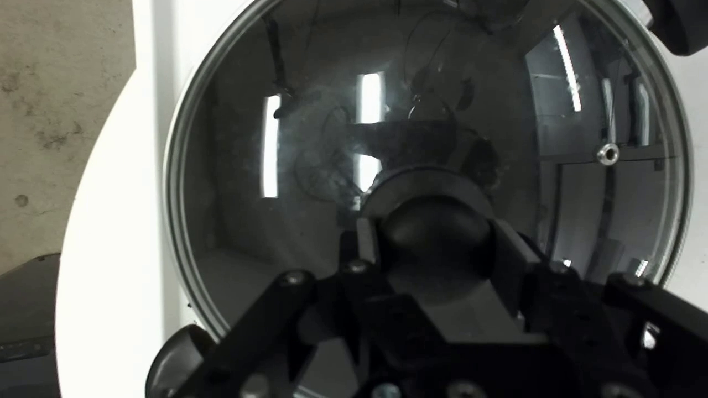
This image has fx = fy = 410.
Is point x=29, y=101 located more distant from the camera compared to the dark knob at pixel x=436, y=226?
yes
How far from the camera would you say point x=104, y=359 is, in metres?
0.354 m from the camera.
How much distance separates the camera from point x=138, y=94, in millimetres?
Close to 301 mm.
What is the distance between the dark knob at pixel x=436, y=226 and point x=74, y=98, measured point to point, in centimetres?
I get 125.0 cm.
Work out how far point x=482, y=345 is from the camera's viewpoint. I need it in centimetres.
It's roughly 9.7 cm from the lens.
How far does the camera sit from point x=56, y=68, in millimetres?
Around 1071 mm.
